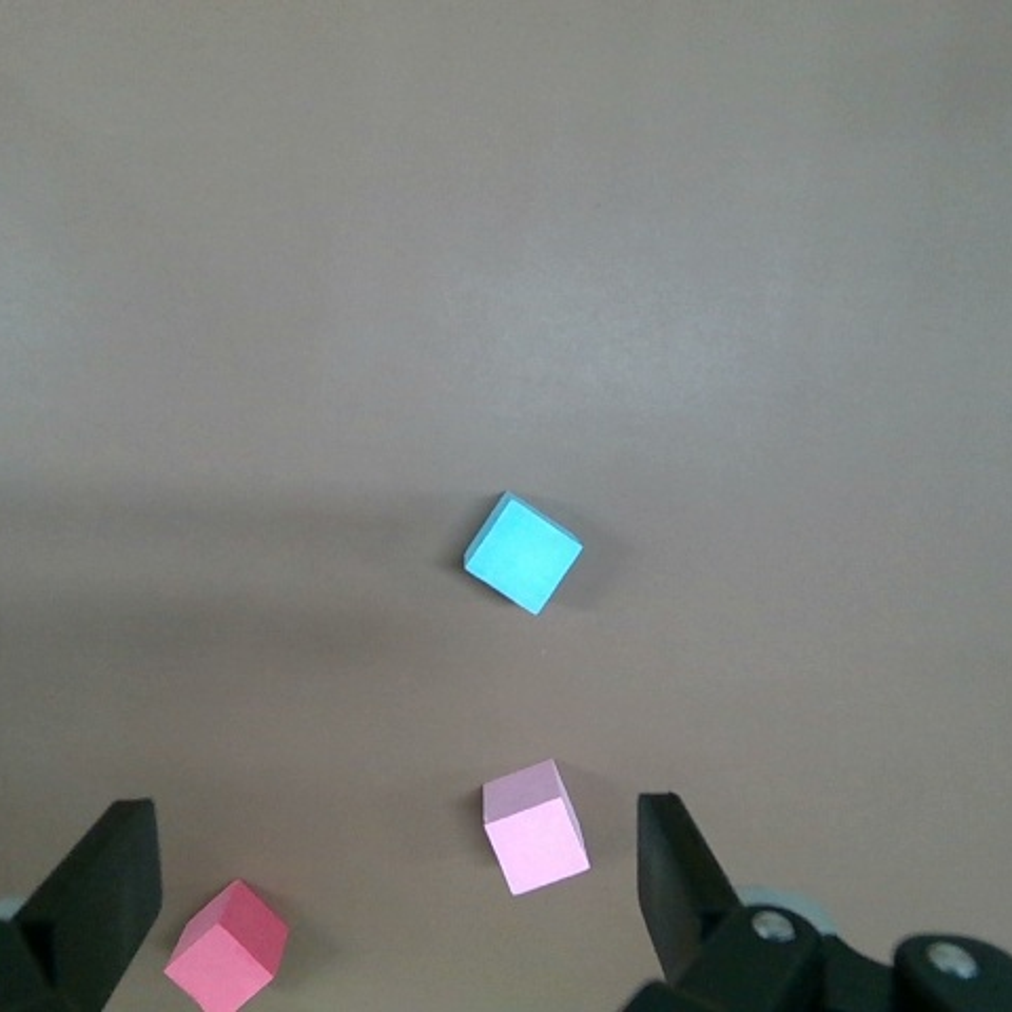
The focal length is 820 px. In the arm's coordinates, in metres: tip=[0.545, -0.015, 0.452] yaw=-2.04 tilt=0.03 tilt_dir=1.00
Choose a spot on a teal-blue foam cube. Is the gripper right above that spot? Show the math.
Teal-blue foam cube: at (521, 553)
Going straight down, the gripper lands at: (454, 520)
Error right in the picture ~ 0.047 m
Error up in the picture ~ -0.016 m
Picture right, in the arm's axes = (cos(yaw), sin(yaw)) = (cos(-2.04), sin(-2.04)) = (-0.452, -0.892)
Picture up, in the arm's axes = (-sin(yaw), cos(yaw)) = (0.892, -0.452)
Move = error right * picture right + error up * picture up = 0.047 * (-0.452, -0.892) + (-0.016) * (0.892, -0.452) = (-0.036, -0.035) m
Target = tip + move = (0.545, -0.015) + (-0.036, -0.035) = (0.509, -0.050) m
Distance to move = sqrt((-0.036)**2 + (-0.035)**2) = 0.050 m
Lined up (within 0.02 m)? 0.050 >= 0.02, so no
